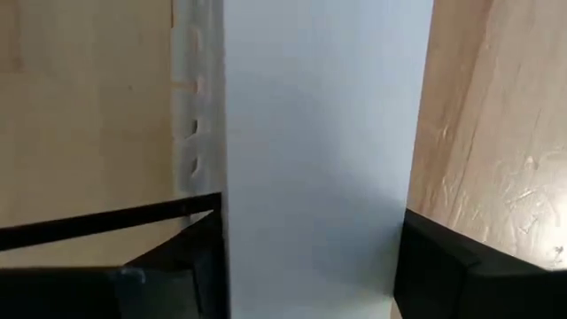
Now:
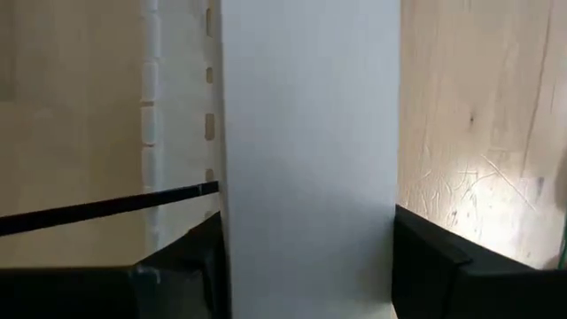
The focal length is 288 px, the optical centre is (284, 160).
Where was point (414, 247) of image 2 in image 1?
on the gripper
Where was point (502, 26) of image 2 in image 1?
out of view
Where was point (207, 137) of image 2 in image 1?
hidden
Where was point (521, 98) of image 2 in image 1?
out of view
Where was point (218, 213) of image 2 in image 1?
on the gripper
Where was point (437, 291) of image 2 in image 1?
on the gripper
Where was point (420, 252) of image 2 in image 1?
on the gripper
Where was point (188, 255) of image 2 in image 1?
on the gripper
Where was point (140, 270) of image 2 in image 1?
on the gripper
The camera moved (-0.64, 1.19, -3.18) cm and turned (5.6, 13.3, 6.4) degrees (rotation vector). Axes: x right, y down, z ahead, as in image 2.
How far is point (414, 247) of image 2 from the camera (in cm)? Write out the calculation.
Match in image 1: it moves with the camera, so can't triangulate
Depth by eye ≈ 7.3 cm
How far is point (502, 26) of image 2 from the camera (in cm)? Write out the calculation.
Match in image 1: out of view, so can't triangulate
Depth by eye ≈ 20.6 cm
